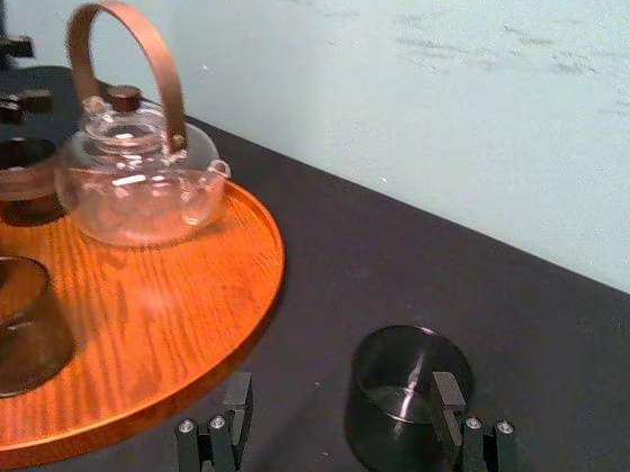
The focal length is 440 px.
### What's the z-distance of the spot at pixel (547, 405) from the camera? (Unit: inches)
It's 11.0 in away.

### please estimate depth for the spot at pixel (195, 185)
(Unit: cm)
36.9 cm from the camera.

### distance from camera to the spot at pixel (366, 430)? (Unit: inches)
8.9 in, roughly.

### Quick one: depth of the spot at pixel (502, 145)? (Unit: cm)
Looks like 40.6 cm.

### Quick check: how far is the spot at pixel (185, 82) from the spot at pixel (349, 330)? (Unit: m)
About 0.483 m, straight-line.

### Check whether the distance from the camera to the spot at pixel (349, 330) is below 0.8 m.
Yes

